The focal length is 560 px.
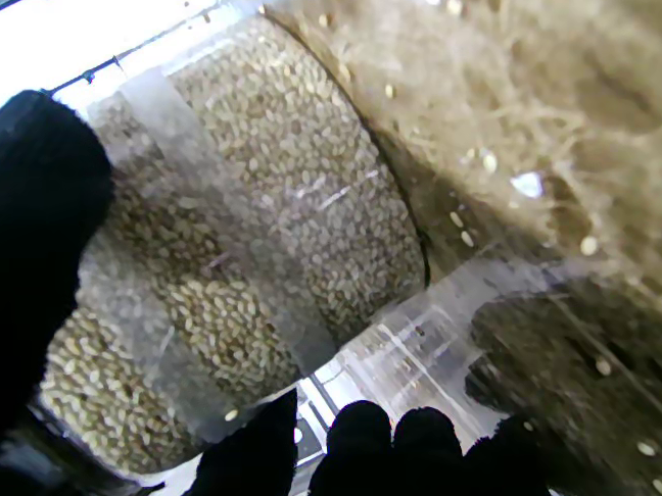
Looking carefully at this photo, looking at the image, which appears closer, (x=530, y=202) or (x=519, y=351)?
(x=530, y=202)

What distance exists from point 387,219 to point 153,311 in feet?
0.155

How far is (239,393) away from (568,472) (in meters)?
0.073

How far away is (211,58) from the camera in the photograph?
0.109 metres

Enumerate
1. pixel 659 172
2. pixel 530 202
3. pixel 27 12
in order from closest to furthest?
1. pixel 659 172
2. pixel 530 202
3. pixel 27 12

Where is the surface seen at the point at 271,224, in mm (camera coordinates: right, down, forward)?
(-11, -5, 104)

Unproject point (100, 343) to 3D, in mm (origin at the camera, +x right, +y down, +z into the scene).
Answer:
(-38, 16, 92)

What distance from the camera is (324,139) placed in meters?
0.104

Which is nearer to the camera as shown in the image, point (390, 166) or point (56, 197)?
point (56, 197)

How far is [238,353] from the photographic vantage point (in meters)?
0.106

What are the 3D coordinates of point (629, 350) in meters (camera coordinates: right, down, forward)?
(0.040, 0.014, 0.075)

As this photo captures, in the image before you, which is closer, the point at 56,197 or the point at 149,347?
the point at 56,197

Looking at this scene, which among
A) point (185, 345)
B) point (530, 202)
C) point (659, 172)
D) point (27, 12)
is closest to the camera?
point (659, 172)

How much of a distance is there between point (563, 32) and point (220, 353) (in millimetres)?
77

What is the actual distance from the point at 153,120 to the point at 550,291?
0.240ft

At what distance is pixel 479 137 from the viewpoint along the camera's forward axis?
7.7 cm

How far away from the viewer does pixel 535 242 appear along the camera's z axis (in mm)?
80

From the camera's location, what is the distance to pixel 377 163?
0.106 m

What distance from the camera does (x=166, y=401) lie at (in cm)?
9.7

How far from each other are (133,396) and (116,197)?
0.034 metres

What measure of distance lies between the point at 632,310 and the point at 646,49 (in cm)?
3.5

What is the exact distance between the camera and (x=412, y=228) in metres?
0.113

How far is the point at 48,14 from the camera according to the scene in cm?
235.4
